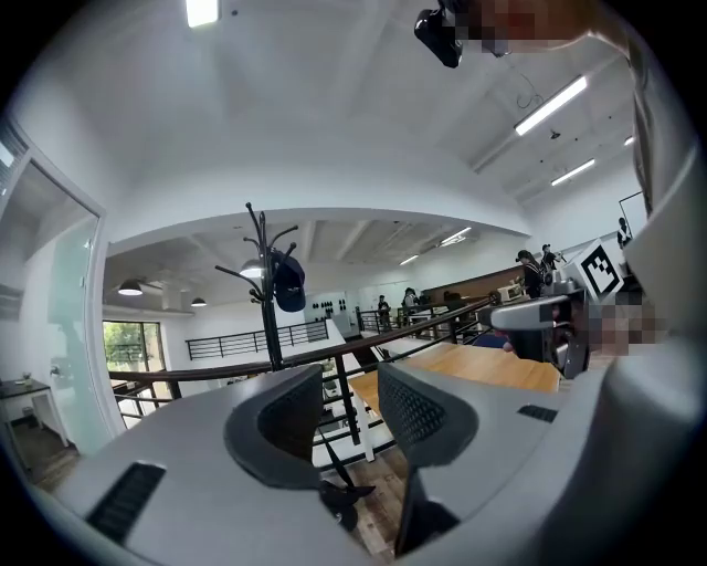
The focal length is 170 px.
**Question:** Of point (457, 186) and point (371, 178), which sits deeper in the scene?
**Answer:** Farther: point (457, 186)

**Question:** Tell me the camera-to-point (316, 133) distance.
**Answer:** Somewhere near 154cm.

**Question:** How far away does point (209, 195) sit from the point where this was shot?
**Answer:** Roughly 105cm from the viewpoint.

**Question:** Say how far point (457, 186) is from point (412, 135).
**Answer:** Around 109cm.

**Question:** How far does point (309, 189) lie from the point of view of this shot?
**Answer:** 133cm or so.

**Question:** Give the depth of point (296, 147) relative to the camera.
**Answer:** 142cm or so.

